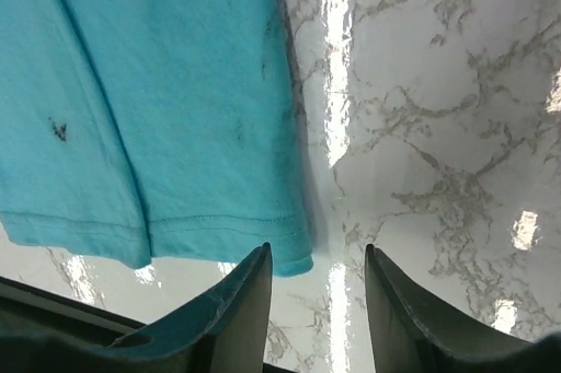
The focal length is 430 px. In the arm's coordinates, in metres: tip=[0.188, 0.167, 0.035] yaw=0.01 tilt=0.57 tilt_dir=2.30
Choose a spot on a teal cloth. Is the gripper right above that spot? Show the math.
Teal cloth: at (135, 135)
Where the gripper would land: (342, 222)
Error right in the image ≈ -0.095 m
Error up in the image ≈ 0.027 m
Image right, in the arm's axes = (cos(yaw), sin(yaw)) = (cos(0.01), sin(0.01)) = (1.000, 0.010)
Image up, in the arm's axes = (-sin(yaw), cos(yaw)) = (-0.010, 1.000)
Move = error right × image right + error up × image up = -0.095 × (1.000, 0.010) + 0.027 × (-0.010, 1.000) = (-0.095, 0.026) m
New position = tip + move = (0.188, 0.167) + (-0.095, 0.026) = (0.093, 0.193) m
Length of the move = √((-0.095)² + 0.026²) = 0.098 m
Lined up (within 0.02 m)? 0.098 ≥ 0.02, so no
